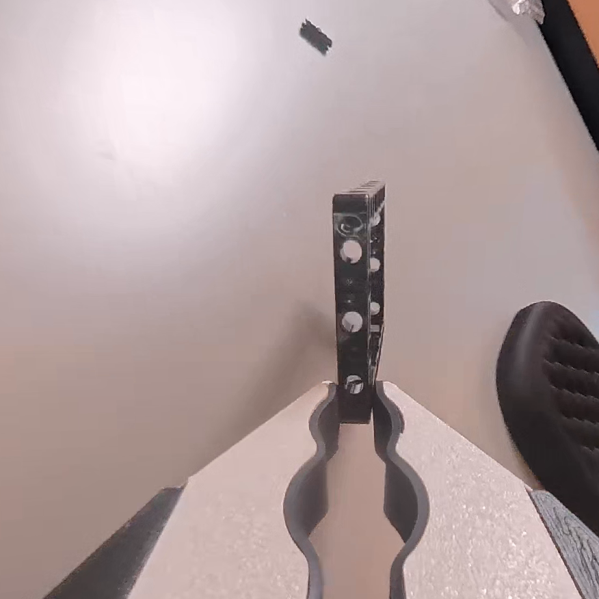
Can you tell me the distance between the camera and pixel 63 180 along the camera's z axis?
17.4 centimetres

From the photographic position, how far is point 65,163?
0.581 ft

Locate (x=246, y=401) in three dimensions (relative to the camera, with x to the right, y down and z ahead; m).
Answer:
(-0.015, 0.034, 0.170)

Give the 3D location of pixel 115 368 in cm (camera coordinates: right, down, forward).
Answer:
(-4.7, 2.1, 15.1)

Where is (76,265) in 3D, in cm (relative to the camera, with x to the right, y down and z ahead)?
(-5.8, -0.5, 16.1)

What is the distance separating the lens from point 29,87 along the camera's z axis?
0.604 feet

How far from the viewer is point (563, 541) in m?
0.075

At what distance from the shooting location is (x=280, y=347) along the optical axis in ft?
0.625

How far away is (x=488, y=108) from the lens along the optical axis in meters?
0.443

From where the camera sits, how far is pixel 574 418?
0.260 meters

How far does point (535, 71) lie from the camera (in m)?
0.579

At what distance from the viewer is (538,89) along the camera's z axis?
557mm
